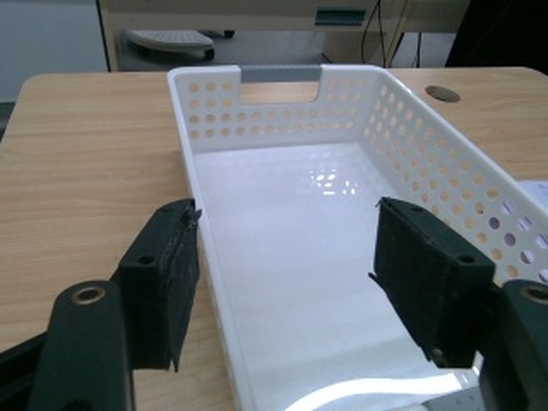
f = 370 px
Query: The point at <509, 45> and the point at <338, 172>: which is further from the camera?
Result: the point at <509, 45>
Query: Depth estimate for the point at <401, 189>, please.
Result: approximately 35.4 cm
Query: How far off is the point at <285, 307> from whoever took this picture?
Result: approximately 25.5 cm
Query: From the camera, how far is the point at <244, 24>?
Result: approximately 140.0 cm
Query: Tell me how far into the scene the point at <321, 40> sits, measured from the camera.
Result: approximately 226.2 cm
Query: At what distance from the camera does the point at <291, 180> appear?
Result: approximately 35.4 cm
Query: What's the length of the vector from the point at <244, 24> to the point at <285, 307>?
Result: approximately 137.7 cm
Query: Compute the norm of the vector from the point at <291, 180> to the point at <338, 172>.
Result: approximately 5.1 cm
